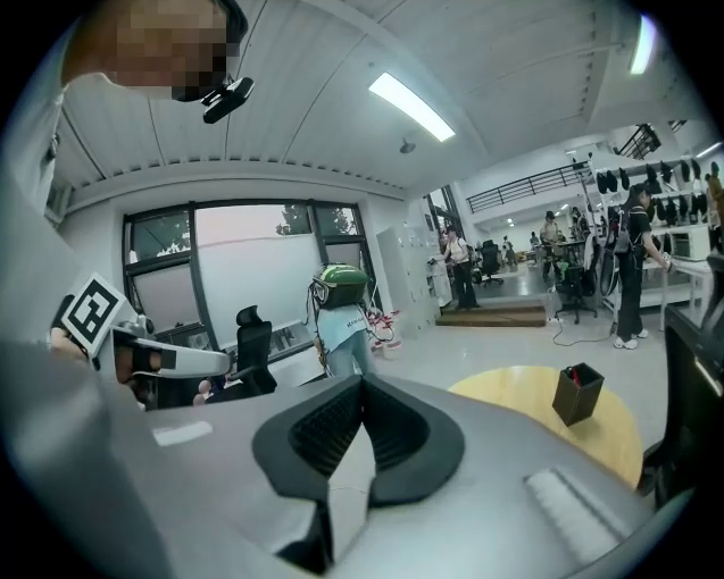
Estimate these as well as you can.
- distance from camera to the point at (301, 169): 207 centimetres
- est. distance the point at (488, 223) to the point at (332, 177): 565 centimetres
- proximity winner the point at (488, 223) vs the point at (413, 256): the point at (413, 256)
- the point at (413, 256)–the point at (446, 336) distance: 140 centimetres
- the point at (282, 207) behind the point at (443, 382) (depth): 79 centimetres
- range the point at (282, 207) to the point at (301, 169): 62 centimetres
